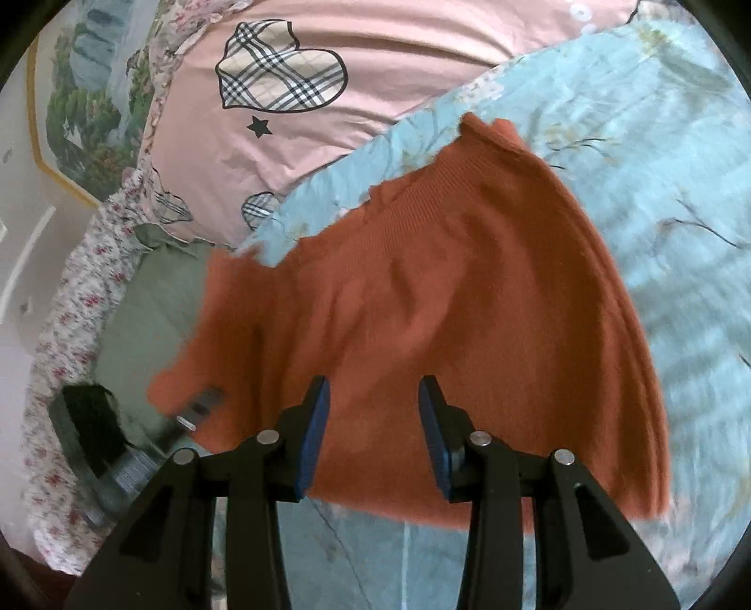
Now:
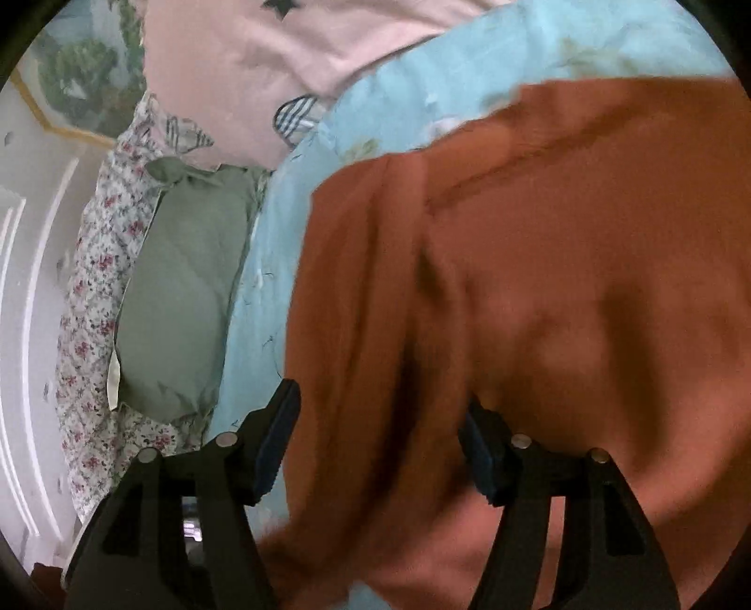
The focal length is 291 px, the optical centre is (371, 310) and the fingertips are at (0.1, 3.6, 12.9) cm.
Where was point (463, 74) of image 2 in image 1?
[354, 181]
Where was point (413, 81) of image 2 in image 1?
[329, 186]
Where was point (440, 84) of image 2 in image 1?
[342, 188]
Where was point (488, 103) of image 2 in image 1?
[362, 198]
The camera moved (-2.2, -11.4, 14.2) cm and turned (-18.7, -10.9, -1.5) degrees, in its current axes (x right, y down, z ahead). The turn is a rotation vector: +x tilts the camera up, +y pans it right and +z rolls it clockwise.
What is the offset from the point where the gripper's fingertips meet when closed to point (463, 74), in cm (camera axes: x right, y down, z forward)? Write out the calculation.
Same point in image 1: (354, 181)
Lens distortion: too large to triangulate
Estimated depth ≈ 15.8 cm
Right of the camera ≈ 7.0 cm
Down from the camera ≈ -18.0 cm
From the fingertips = (right, down, depth) - fingertips = (7.0, -18.0, 15.8) - (0.1, 3.6, 12.9) = (6.9, -21.6, 2.9) cm
Between the fingers? no
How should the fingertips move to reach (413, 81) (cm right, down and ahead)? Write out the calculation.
Same point in image 1: (329, 186)
Lens distortion: too large to triangulate
Estimated depth ≈ 19.7 cm
Right of the camera ≈ 3.7 cm
Down from the camera ≈ -20.3 cm
From the fingertips = (right, down, depth) - fingertips = (3.7, -20.3, 19.7) - (0.1, 3.6, 12.9) = (3.6, -23.9, 6.8) cm
Between the fingers? no
